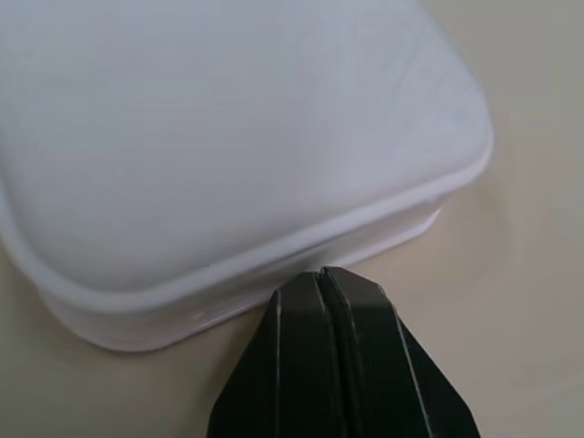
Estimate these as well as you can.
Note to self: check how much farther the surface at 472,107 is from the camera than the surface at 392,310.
2.8 cm
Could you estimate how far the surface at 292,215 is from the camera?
8.1 cm
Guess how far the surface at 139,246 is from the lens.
7.4 cm
